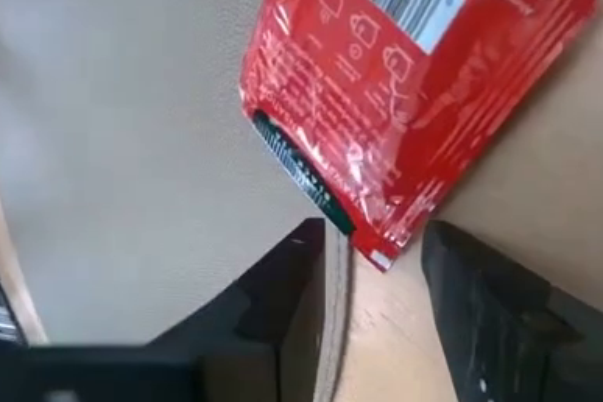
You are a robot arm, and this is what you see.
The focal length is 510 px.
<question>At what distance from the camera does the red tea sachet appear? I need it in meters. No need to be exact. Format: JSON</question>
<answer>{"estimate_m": 0.09}</answer>
